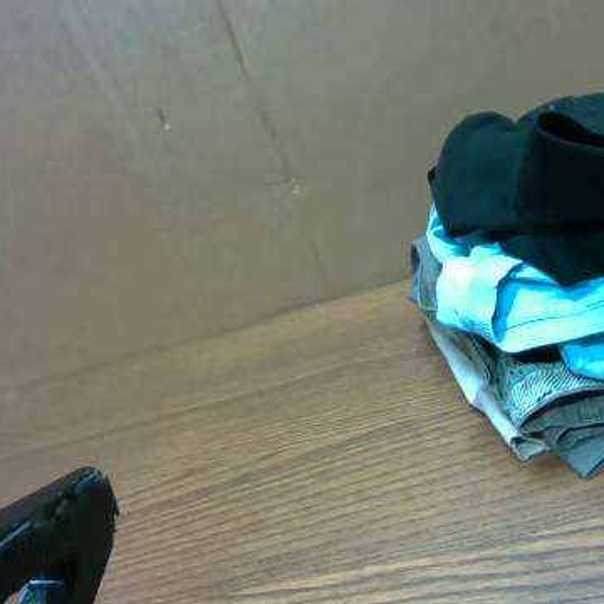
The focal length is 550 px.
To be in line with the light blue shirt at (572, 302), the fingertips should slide 11.2 centimeters right.
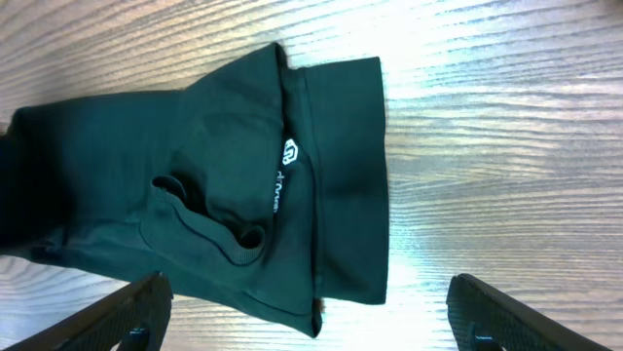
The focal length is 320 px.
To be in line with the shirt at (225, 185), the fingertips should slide 6.3 centimeters left.
